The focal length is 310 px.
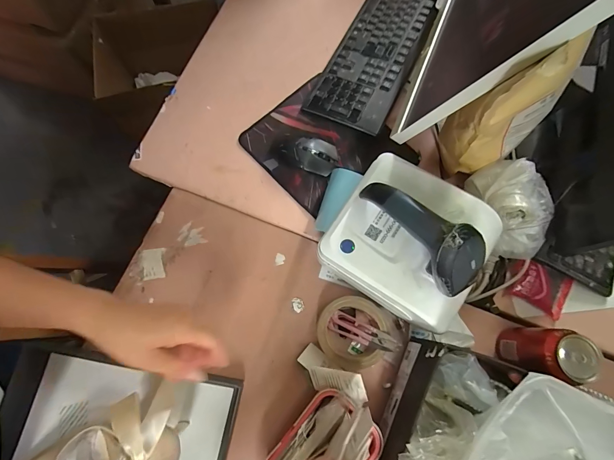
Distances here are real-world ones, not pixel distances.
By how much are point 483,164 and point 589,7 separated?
0.910 ft

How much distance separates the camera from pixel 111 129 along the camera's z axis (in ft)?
4.031

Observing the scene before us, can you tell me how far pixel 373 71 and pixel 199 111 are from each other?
330mm

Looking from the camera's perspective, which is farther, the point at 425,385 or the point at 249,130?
the point at 249,130

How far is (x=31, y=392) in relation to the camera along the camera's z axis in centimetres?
43.7

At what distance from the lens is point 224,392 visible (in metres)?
0.456

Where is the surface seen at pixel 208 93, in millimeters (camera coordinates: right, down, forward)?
(-185, -256, 578)

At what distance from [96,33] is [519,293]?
1378 millimetres

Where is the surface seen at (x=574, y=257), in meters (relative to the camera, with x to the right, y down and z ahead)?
(0.409, 0.042, 0.471)

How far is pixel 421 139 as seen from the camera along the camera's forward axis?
54.1 cm

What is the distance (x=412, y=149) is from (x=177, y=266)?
0.452 meters

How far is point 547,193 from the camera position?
1.468 ft

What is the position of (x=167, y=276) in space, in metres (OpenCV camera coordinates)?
(-0.225, 0.074, 0.495)

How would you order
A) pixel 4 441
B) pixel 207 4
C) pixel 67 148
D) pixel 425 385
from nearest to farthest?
pixel 425 385, pixel 4 441, pixel 207 4, pixel 67 148

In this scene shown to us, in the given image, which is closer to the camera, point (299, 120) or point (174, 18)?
point (299, 120)

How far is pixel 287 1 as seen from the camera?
24.43 inches

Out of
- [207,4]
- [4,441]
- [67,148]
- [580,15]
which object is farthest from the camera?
[67,148]

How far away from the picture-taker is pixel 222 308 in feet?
1.577

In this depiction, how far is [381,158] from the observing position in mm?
415

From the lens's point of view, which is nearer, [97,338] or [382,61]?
[97,338]

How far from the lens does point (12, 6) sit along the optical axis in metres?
0.946

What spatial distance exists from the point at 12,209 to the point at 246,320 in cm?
141.3

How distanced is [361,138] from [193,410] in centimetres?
51.0
